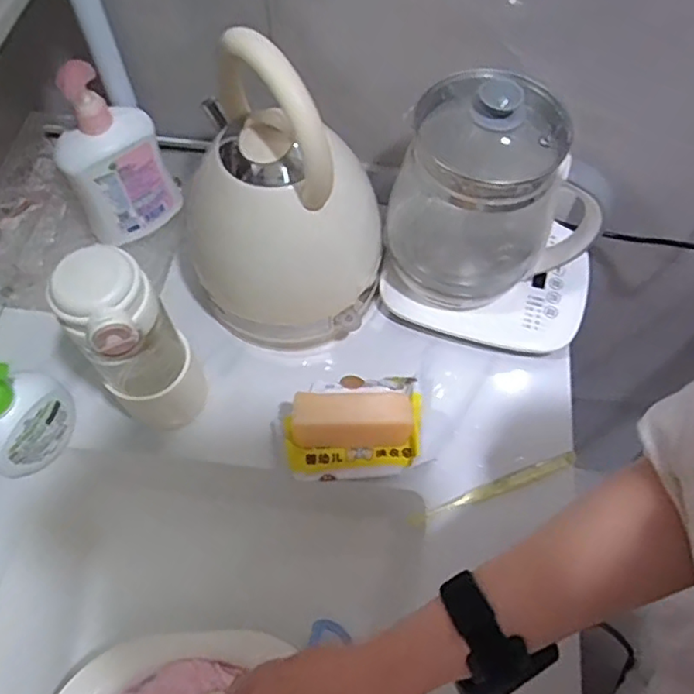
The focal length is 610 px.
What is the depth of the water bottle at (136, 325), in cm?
50.5
